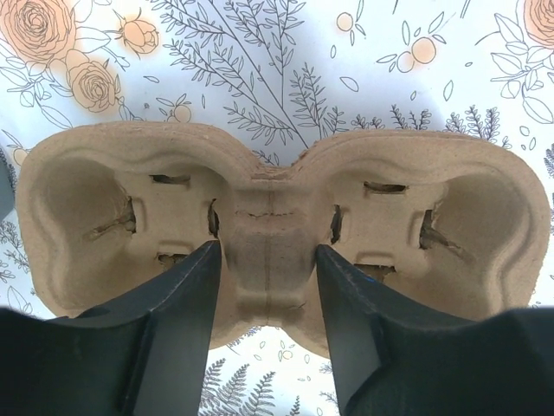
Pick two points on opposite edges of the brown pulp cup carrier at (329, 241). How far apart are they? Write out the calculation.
Physical size ≈ 20.8 cm
Opposite edges: (21, 231), (546, 249)
Size in the image = √((546 - 21)² + (249 - 231)²) = 525 px
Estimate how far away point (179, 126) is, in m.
0.134
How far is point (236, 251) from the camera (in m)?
0.140
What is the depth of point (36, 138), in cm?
20.2
